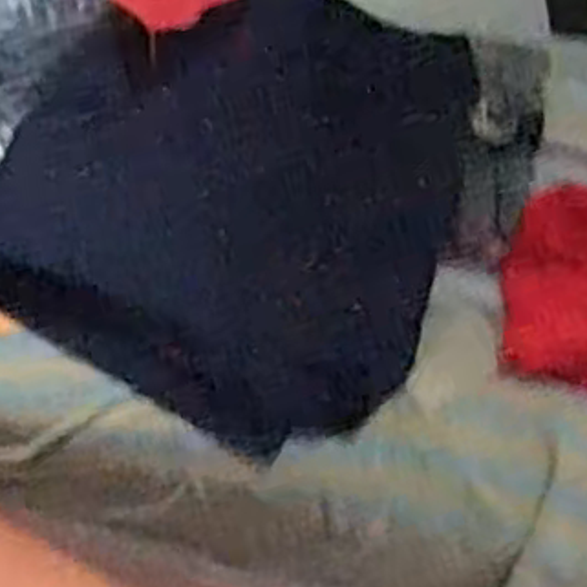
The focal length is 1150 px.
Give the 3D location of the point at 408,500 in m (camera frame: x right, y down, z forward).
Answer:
(0.070, 0.126, 0.721)

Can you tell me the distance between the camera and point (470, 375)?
0.716 m

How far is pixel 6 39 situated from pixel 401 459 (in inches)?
15.44

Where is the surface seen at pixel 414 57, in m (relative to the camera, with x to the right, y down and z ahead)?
(0.093, -0.181, 0.872)

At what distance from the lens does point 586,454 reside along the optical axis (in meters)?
0.691

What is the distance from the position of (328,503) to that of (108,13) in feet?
1.213

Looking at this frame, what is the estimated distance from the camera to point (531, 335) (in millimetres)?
716

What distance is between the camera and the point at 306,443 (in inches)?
28.33

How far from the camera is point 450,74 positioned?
2.858 ft

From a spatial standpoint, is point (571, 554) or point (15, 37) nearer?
point (571, 554)

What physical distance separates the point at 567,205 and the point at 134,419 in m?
0.337

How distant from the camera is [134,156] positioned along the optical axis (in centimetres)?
78.7

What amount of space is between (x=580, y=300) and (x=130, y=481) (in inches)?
12.19

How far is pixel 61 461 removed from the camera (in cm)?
75.6

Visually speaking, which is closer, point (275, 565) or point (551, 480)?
point (551, 480)

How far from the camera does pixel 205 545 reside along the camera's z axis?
0.784 meters

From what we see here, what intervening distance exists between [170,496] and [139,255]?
0.159 meters

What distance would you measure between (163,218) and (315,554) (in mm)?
244

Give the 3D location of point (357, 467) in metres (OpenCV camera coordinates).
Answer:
(0.039, 0.106, 0.717)

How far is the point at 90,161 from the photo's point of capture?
2.587 feet

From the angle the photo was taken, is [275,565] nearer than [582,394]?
No
